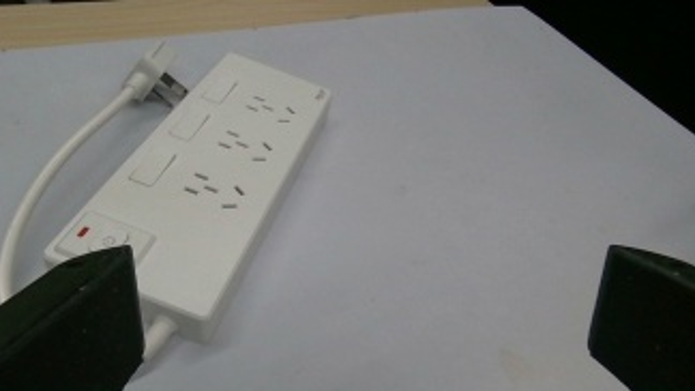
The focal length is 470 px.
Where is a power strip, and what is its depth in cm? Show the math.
Position in the image: (185, 207)
Edges: (136, 151), (269, 220)
Span in the image = sqrt((269 - 136)**2 + (220 - 151)**2) = 150 px
Real span ~ 8.9 cm
Distance = focal length * real span / span in the image = 470 * 8.9 / 150 = 27.9 cm
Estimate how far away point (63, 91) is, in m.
0.321
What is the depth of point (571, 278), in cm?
32.5
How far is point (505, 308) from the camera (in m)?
0.295
